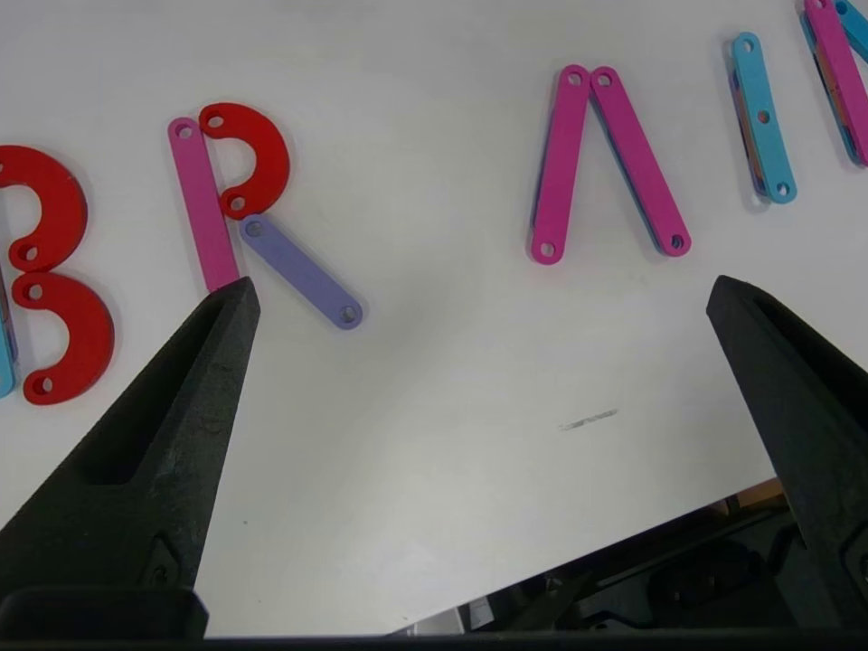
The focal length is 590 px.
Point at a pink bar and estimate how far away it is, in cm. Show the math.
Position in the image: (636, 156)
Endpoints: (597, 68), (680, 255)
Apparent size = √((680 - 597)² + (255 - 68)²) = 205 px
Real size ≈ 13.2 cm
Distance = focal length × real size / apparent size = 590 × 13.2 / 205 = 38.0 cm
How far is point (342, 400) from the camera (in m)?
0.33
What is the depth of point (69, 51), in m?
0.33
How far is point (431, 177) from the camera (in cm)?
35.8
